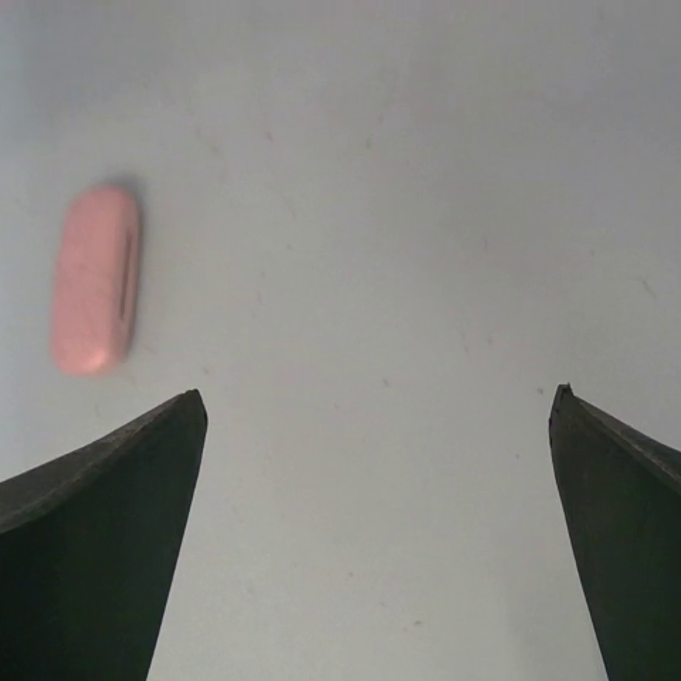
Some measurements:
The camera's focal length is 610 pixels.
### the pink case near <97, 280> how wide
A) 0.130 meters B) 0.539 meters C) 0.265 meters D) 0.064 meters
D

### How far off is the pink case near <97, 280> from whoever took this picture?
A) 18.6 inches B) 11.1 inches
A

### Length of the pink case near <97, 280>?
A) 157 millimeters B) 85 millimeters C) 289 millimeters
A

